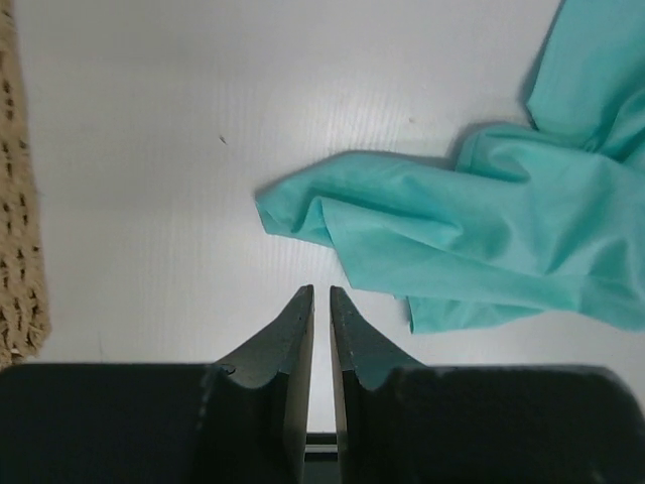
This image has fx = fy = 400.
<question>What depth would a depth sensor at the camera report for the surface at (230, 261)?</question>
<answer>around 30.6 centimeters</answer>
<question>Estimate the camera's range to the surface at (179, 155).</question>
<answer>around 26.9 centimeters</answer>
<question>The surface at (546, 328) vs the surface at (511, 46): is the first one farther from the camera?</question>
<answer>yes</answer>
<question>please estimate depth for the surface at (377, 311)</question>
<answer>around 34.4 centimeters</answer>
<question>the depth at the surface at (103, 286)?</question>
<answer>around 30.0 centimeters</answer>
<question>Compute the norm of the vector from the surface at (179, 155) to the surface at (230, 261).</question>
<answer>around 8.6 centimeters</answer>
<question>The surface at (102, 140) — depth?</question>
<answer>around 25.9 centimeters</answer>
